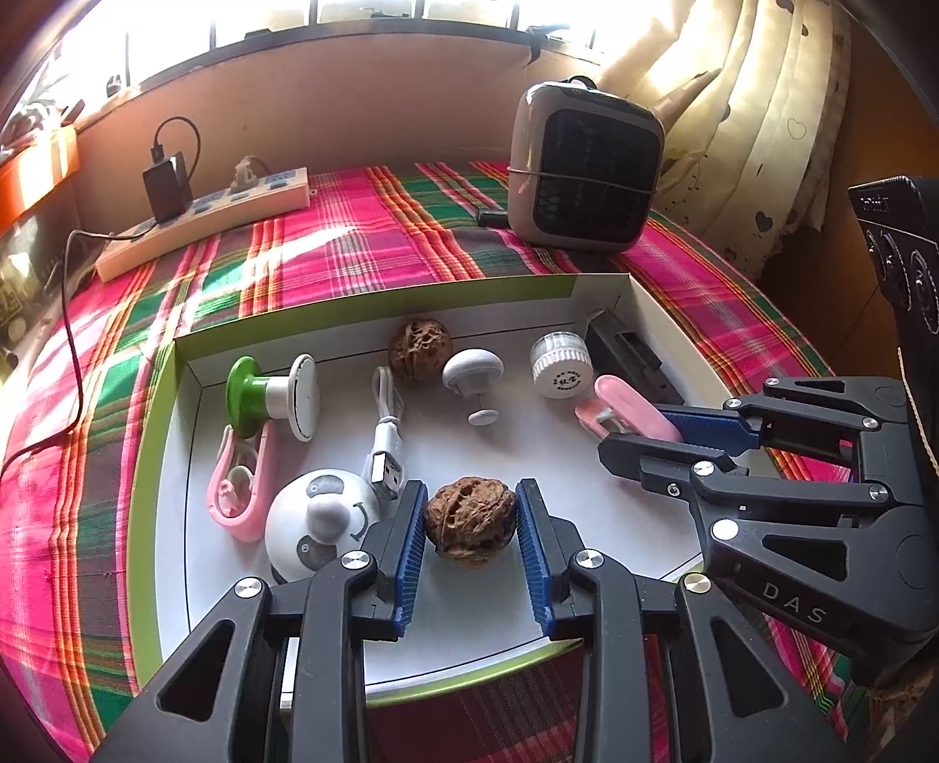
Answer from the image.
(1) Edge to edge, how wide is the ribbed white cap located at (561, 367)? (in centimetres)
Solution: I'd put it at 2.6 cm.
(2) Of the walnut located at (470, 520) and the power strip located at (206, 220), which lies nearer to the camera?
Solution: It looks like the walnut is nearer.
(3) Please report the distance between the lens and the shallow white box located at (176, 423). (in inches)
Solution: About 4.7 in from the camera.
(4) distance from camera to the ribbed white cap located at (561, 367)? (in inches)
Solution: I'd estimate 5.8 in.
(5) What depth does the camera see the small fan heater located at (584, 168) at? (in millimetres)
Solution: About 205 mm from the camera.
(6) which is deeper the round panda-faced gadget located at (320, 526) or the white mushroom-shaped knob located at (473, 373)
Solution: That would be the white mushroom-shaped knob.
